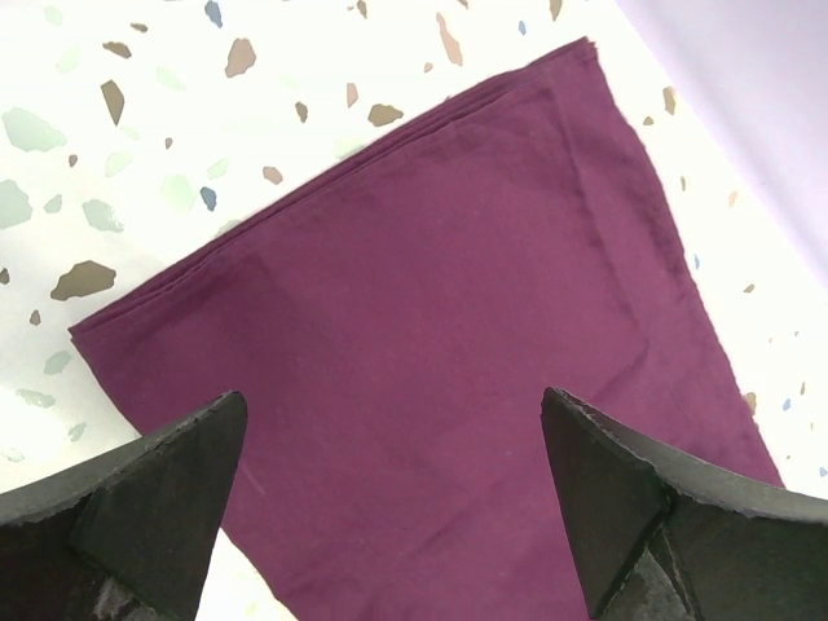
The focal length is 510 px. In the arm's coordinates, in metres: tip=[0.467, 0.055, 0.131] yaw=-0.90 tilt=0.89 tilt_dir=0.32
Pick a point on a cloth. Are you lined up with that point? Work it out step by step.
Cloth: pixel (487, 259)
Spot straight below the gripper: (311, 357)
Offset right in the image ≈ 0.102 m
Offset up in the image ≈ 0.053 m
Image right, in the arm's axes = (cos(yaw), sin(yaw)) = (cos(-0.90), sin(-0.90)) = (0.622, -0.783)
Image up, in the arm's axes = (-sin(yaw), cos(yaw)) = (0.783, 0.622)
Move = offset right × image right + offset up × image up = 0.102 × (0.622, -0.783) + 0.053 × (0.783, 0.622) = (0.105, -0.047) m
Goal = tip + move = (0.467, 0.055) + (0.105, -0.047) = (0.572, 0.008) m
Distance to move = √(0.105² + (-0.047)²) = 0.115 m
Lined up (within 0.02 m)? 0.115 ≥ 0.02, so no
